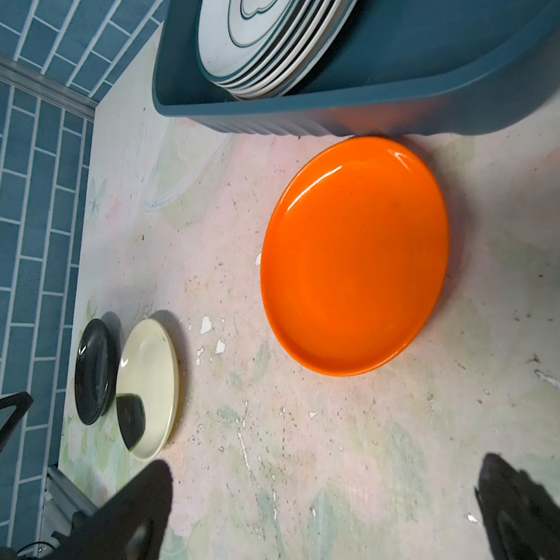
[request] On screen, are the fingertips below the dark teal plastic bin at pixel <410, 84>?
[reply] yes
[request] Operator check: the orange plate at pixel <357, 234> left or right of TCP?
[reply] right
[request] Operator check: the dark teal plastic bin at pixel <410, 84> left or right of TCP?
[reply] right
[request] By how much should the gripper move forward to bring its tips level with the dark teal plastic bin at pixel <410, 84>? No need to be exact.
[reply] 9 cm
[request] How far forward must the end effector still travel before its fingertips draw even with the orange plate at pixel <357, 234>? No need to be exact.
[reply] 15 cm
